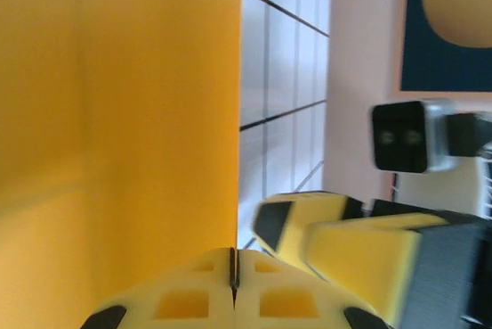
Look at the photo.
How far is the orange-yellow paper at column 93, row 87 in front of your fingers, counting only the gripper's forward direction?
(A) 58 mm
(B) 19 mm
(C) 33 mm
A
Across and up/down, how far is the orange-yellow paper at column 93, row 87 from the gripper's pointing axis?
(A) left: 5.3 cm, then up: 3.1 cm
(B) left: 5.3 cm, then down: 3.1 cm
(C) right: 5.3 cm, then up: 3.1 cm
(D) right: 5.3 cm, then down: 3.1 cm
A
